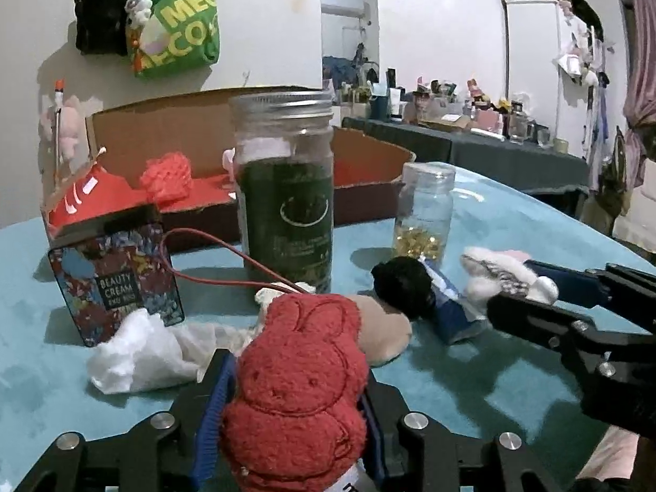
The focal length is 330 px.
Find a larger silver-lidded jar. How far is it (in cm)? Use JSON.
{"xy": [282, 132], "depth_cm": 14.5}
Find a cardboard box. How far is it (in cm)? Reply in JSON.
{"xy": [194, 122], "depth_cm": 44.0}
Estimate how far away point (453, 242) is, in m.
0.278
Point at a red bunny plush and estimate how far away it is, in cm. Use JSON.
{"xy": [294, 425], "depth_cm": 7.5}
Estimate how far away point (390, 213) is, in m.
0.326
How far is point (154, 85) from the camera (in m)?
1.010
